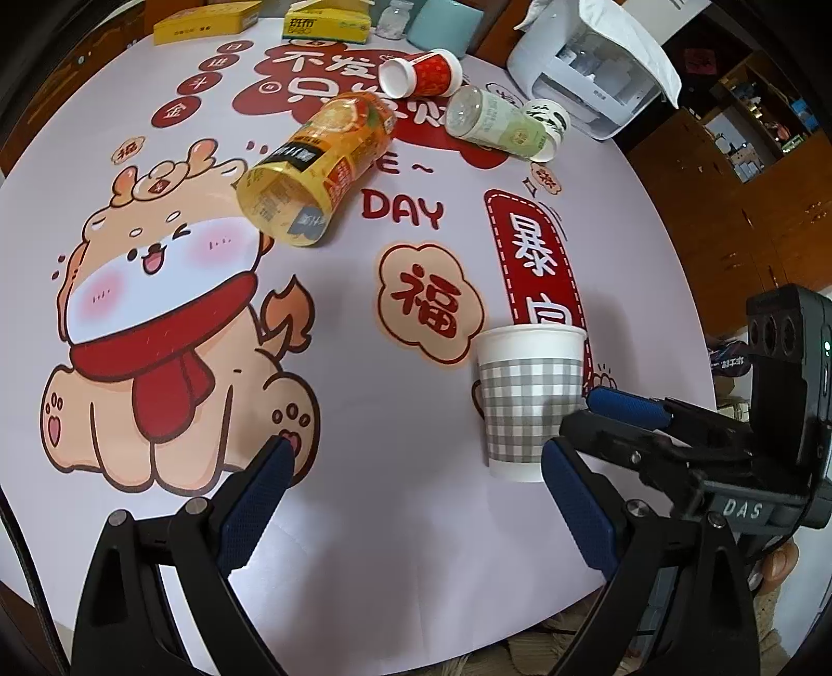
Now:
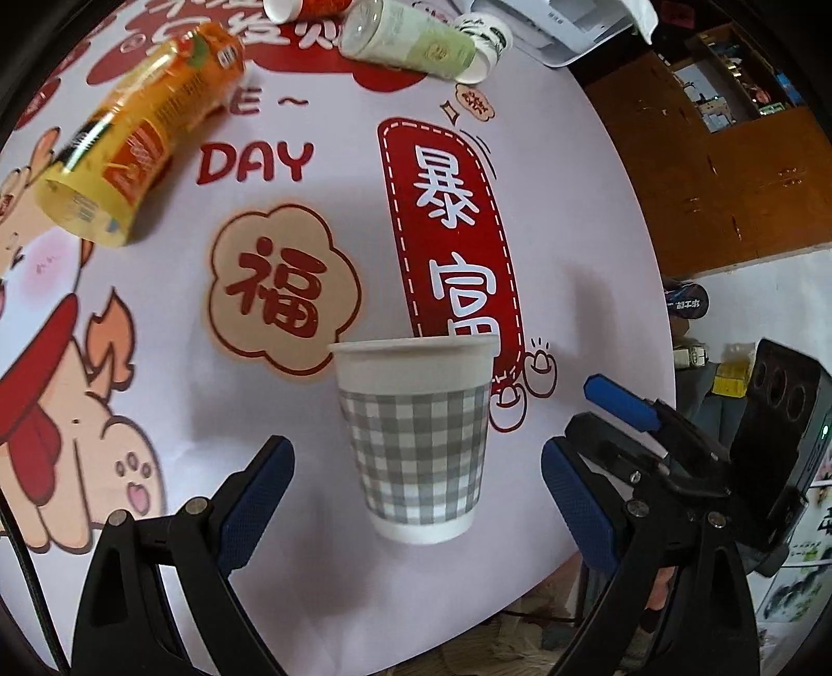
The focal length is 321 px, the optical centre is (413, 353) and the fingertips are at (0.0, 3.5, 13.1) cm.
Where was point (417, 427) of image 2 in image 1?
[545, 380]
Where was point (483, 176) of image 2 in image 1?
[557, 239]
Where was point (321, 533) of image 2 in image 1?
[442, 485]
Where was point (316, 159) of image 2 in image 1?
[445, 215]
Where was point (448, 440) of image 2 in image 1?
[562, 392]
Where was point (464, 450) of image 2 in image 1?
[570, 403]
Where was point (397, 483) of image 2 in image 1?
[528, 426]
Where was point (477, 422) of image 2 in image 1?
[577, 385]
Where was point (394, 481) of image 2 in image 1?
[525, 424]
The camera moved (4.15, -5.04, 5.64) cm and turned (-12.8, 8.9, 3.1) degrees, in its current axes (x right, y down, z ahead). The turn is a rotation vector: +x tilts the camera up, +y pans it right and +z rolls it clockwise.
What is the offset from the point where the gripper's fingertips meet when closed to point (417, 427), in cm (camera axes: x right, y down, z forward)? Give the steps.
In image 1: (545, 380)
Lens distortion: small
Corrected for the turn = (545, 380) rotated by (12.8, -8.9, -3.1) degrees = (490, 303)
Parallax in y = 303 - 427 = -124 px
Pixels from centre = 303 - 353 = -50 px
Depth = (focal length · move down - pixels from centre · move ahead) / parallax = (321 · (-5.04) - (-50) · 5.64) / (-124) = (-1617.84 - (-282)) / (-124) = -1335.84 / (-124) = 10.8 cm
Right of the camera = (x - centre x) · depth / focal length = (417 - 413) · 10.8 / 321 = 0.1 cm
Down from the camera = (y - centre y) · depth / focal length = (427 - 353) · 10.8 / 321 = 2.5 cm
From the fingertips = (right, down, depth) - fingertips = (0.1, 2.5, 10.8) - (0.0, 3.5, 13.1) = (0.1, -1.0, -2.3) cm
Would the fingertips close on that exact spot? maybe
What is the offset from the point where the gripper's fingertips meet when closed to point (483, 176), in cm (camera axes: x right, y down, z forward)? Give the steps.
In image 1: (557, 239)
Lens distortion: too large to triangulate
Depth by eye ≈ 22.8 cm
Right of the camera ≈ 5.7 cm
Down from the camera ≈ -14.4 cm
From the fingertips = (right, down, depth) - fingertips = (5.7, -14.4, 22.8) - (0.0, 3.5, 13.1) = (5.7, -17.9, 9.7) cm
Would the fingertips close on that exact spot? no
